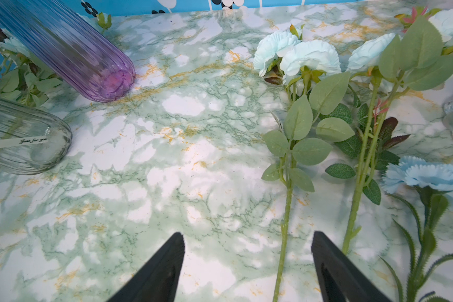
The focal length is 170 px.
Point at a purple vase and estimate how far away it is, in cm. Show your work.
Pixel: (50, 29)
Edges: (40, 59), (77, 14)
Apparent size = √((77 - 40)² + (59 - 14)²) = 58 px
Real size ≈ 8.3 cm
Distance from the camera = focal length · real size / apparent size = 170 · 8.3 / 58 = 24.3 cm
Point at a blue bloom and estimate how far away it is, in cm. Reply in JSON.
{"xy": [407, 172], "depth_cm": 16.9}
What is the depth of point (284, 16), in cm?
35.4
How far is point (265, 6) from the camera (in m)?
0.375
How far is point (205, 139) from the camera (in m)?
0.273
